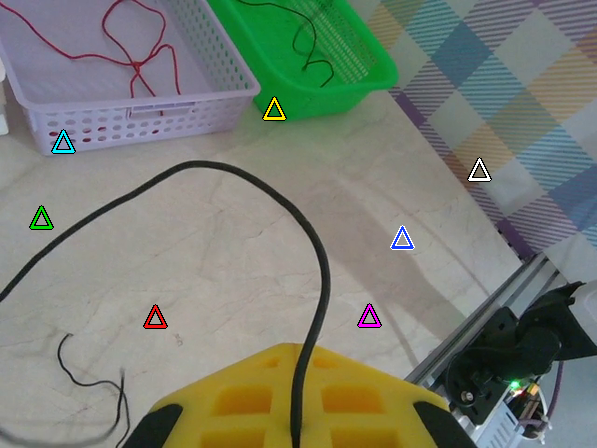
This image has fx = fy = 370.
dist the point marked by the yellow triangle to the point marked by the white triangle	46.5 centimetres
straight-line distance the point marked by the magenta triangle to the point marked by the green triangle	37.5 centimetres
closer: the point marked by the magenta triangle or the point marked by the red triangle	The point marked by the red triangle
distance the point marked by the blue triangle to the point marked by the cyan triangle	45.2 centimetres
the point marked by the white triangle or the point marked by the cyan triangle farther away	The point marked by the white triangle
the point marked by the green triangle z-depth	35.0 centimetres
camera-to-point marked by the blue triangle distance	55.4 centimetres
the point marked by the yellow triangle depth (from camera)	52.7 centimetres
